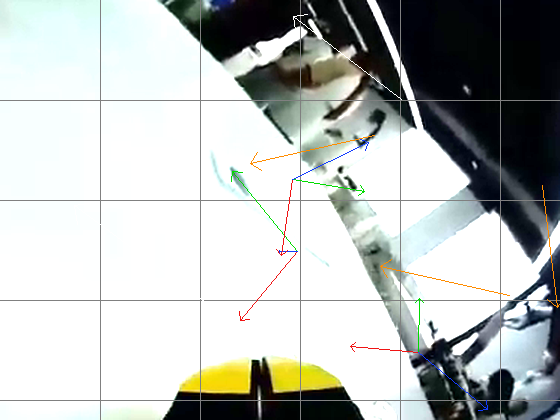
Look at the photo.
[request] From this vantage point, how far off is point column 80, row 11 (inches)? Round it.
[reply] 9
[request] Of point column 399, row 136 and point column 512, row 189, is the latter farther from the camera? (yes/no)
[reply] no
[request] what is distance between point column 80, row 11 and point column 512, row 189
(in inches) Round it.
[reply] 185
